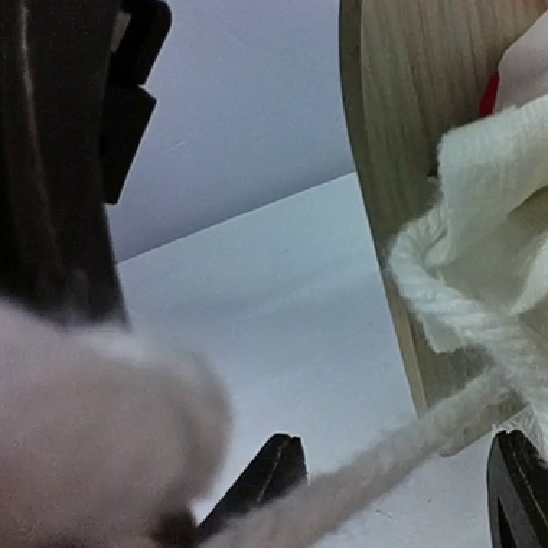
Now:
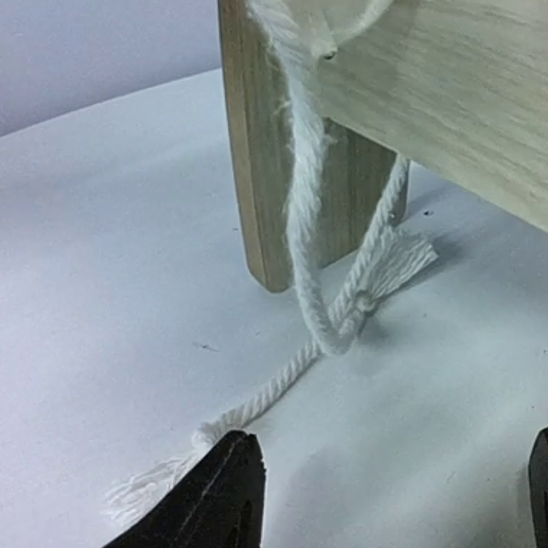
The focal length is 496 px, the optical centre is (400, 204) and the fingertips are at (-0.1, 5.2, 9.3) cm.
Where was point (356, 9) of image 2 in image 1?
[511, 294]
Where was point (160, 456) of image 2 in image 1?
out of view
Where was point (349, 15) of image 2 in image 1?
[503, 300]
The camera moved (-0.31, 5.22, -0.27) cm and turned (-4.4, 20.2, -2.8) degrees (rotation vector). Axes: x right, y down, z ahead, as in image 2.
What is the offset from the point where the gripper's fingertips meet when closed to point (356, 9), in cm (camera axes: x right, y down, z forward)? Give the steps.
In image 1: (511, 294)
Lens distortion: noticeable, but triangulation still works here
Without the rotation = (511, 294) rotated by (4.4, -20.2, 2.8) degrees = (330, 255)
Parallax in y = 255 - 9 = 246 px
Pixels from centre = 255 - 204 = 51 px
Depth = (focal length · move down - pixels from centre · move ahead) / parallax = (496 · 5.22 - 51 · (-0.27)) / 246 = (2589.12 - (-13.77)) / 246 = 2602.89 / 246 = 10.6 cm
Right of the camera ≈ -1.0 cm
Down from the camera ≈ -4.4 cm
From the fingertips = (right, down, depth) - fingertips = (-1.0, -4.4, 10.6) - (-0.1, 5.2, 9.3) = (-0.9, -9.6, 1.3) cm
Would closing now pinch that exact spot? no
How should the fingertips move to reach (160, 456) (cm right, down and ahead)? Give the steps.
In image 1: out of view, so can't triangulate
Estimated depth ≈ 11.8 cm
Right of the camera ≈ -6.9 cm
Down from the camera ≈ 7.2 cm
From the fingertips = (right, down, depth) - fingertips = (-6.9, 7.2, 11.8) - (-0.1, 5.2, 9.3) = (-6.8, 2.0, 2.5) cm
Would closing now pinch that exact spot? no
